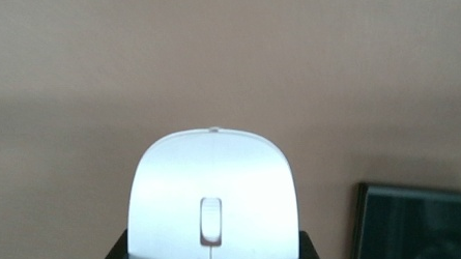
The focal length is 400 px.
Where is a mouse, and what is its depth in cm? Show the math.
Position in the image: (213, 208)
Opposite edges: (127, 241), (297, 241)
Size in pixels = 297 − 127 = 170 px
True size ≈ 5.8 cm
Depth = focal length × true size ÷ size in pixels = 400 × 5.8 ÷ 170 = 13.6 cm
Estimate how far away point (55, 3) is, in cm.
26.0
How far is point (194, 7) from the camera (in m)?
0.259
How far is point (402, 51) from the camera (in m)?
0.261
